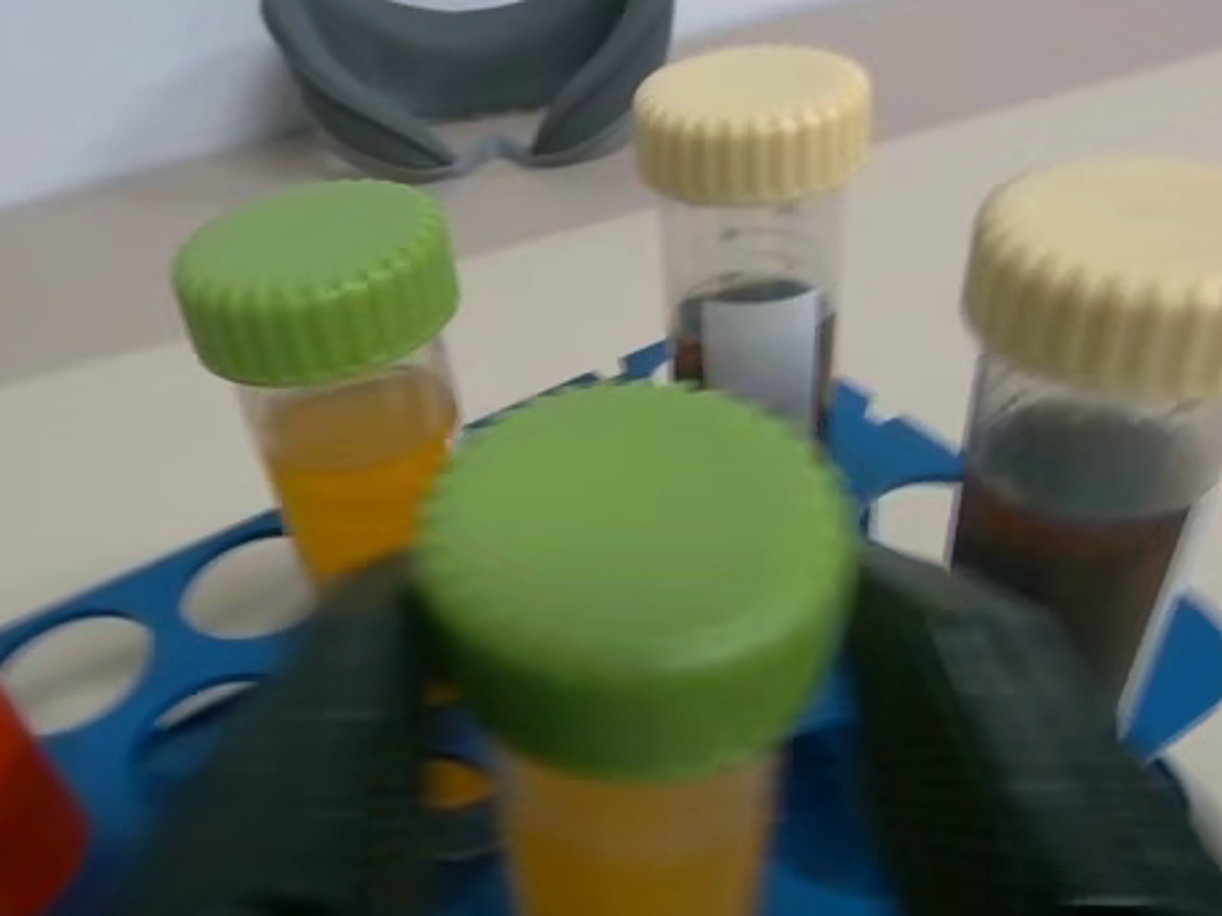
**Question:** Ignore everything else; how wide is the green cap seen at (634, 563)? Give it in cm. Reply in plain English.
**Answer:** Edge to edge, the green cap seen at (634, 563) spans 3.6 centimetres.

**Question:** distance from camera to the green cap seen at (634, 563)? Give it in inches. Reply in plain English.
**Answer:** In this image, the depth of the green cap seen at (634, 563) is roughly 3.3 inches.

